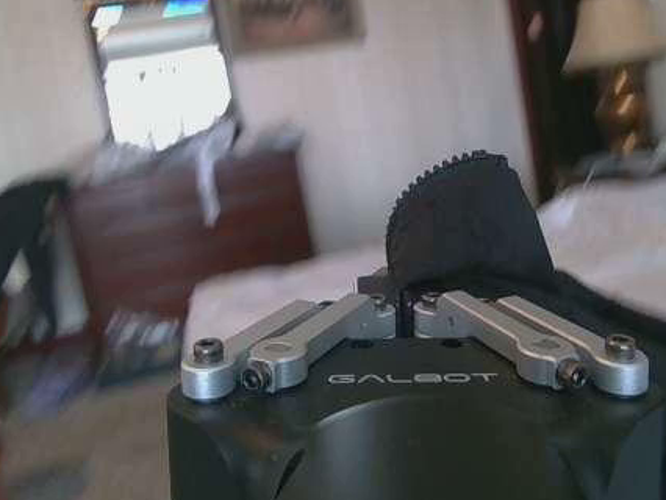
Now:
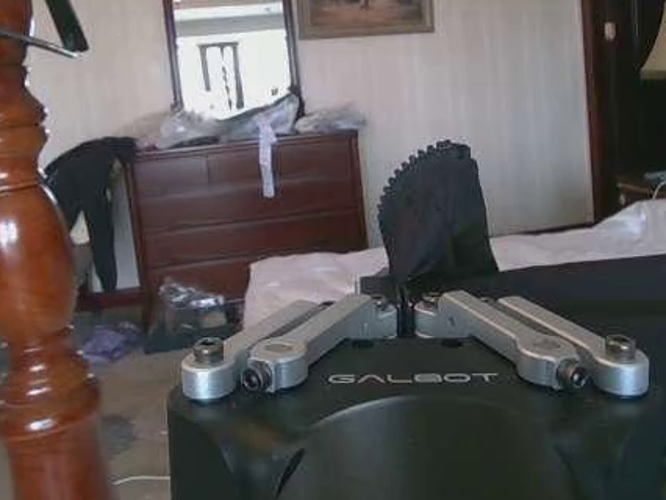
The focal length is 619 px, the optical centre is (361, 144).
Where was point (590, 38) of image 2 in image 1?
[518, 36]
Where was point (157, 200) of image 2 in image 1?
[98, 234]
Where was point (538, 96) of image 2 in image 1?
[473, 96]
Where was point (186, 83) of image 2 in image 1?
[118, 114]
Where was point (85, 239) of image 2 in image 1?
[23, 283]
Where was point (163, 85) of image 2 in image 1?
[93, 117]
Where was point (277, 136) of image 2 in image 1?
[216, 159]
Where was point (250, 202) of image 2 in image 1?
[192, 228]
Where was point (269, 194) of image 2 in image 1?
[211, 218]
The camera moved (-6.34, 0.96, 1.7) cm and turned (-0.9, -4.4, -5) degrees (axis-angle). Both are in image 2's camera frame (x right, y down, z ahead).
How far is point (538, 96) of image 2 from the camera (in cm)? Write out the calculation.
In image 1: (473, 96)
Lens distortion: small
Without the rotation = (473, 96) rotated by (0.9, 4.4, 5) degrees = (527, 98)
Parallax in x = 527 - 538 = -11 px
Pixels from centre = 527 - 361 = 166 px
Depth = (focal length · move right - pixels from centre · move ahead) / parallax = (619 · (-6.34) - 166 · 1.7) / (-11) = (-3924.46 - 282.2) / (-11) = -4206.66 / (-11) = 382.4 cm
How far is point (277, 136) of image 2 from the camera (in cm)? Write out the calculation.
In image 1: (216, 159)
Lens distortion: small
Without the rotation = (216, 159) rotated by (0.9, 4.4, 5) degrees = (265, 139)
Parallax in x = 265 - 277 = -12 px
Pixels from centre = 265 - 361 = -96 px
Depth = (focal length · move right - pixels from centre · move ahead) / parallax = (619 · (-6.34) - (-96) · 1.7) / (-12) = (-3924.46 - (-163.2)) / (-12) = -3761.26 / (-12) = 313.4 cm
